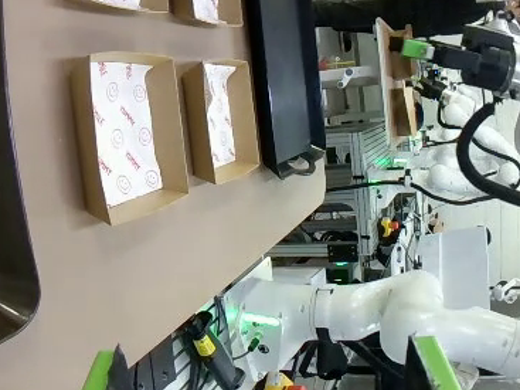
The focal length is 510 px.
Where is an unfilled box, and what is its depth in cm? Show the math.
Pixel: (125, 91)
Opposite edges: (120, 52), (140, 216)
Size in the image = √((140 - 120)² + (216 - 52)²) = 165 px
Physical size ≈ 15.5 cm
Depth = focal length · physical size / size in the image = 510 · 15.5 / 165 = 47.9 cm
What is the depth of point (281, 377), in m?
1.102
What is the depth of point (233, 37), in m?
0.729
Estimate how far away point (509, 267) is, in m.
4.220
